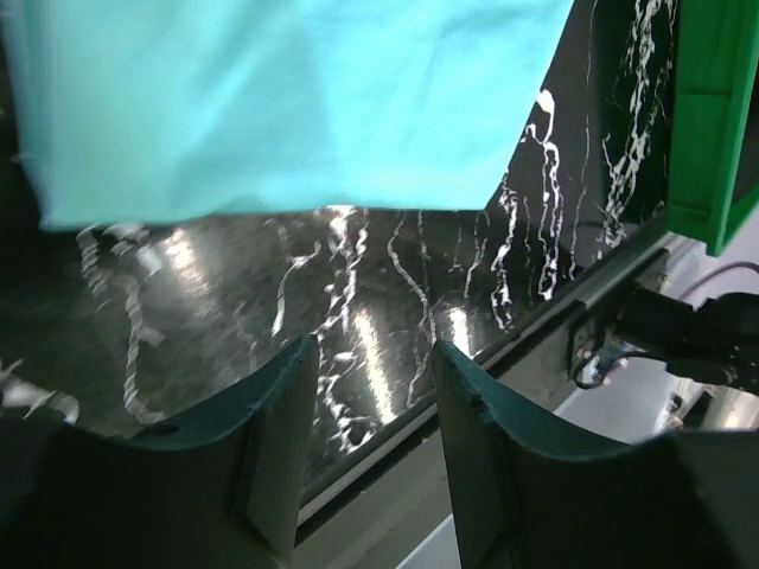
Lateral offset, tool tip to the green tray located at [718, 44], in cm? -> right 26.8 centimeters
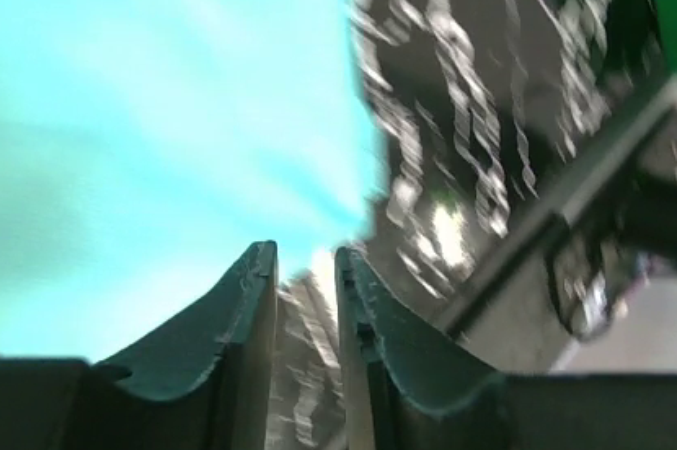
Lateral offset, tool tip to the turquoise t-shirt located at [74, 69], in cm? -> left 6.8 centimeters
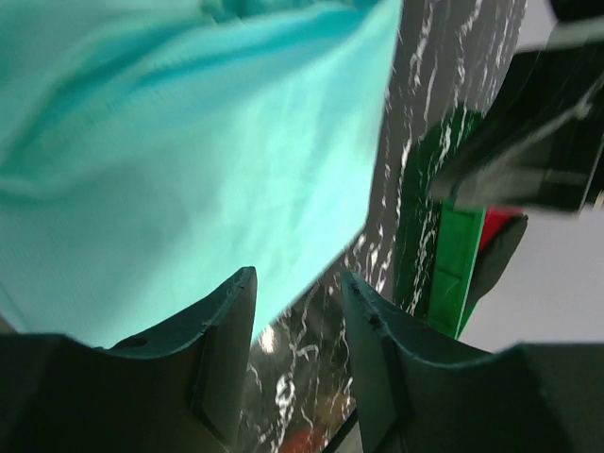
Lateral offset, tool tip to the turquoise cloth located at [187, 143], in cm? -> left 4.6 centimeters
